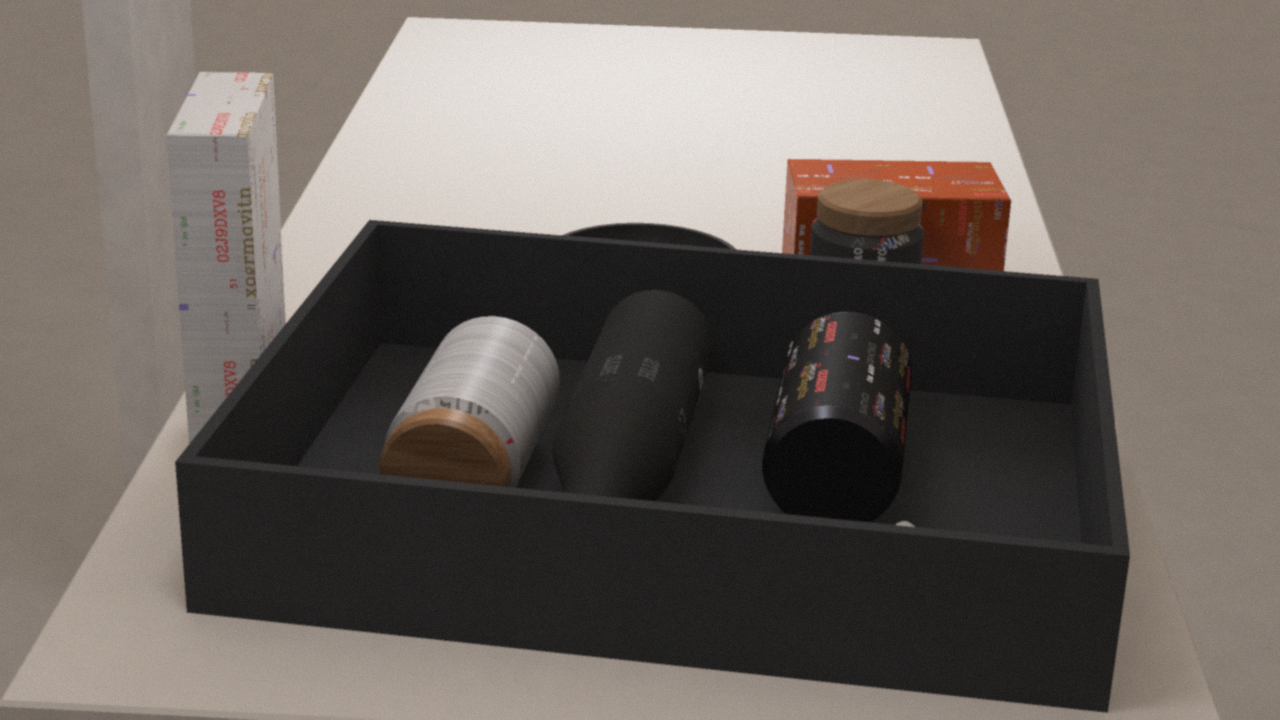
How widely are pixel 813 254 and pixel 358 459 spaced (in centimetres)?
28.7

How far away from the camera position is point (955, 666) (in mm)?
859

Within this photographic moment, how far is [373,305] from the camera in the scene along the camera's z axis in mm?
1149

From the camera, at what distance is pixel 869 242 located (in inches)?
44.49

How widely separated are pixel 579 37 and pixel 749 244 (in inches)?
19.59

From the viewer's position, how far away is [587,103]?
1.603m

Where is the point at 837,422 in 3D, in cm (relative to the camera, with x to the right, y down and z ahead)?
(9.2, 2.9, 95.7)

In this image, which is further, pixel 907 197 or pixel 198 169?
pixel 907 197

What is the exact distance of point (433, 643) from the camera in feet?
2.928

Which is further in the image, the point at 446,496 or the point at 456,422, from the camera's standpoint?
the point at 456,422

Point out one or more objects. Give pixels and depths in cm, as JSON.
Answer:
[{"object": "box", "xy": [225, 233], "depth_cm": 96.0}]

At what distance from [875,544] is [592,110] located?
2.633 feet

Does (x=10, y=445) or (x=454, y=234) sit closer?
(x=454, y=234)

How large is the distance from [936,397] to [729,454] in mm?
137

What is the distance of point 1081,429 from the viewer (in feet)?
3.409

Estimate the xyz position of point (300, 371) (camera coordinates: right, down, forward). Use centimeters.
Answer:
(-16.9, 0.6, 102.4)

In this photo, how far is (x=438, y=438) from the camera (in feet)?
3.101

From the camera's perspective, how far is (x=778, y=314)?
44.34 inches
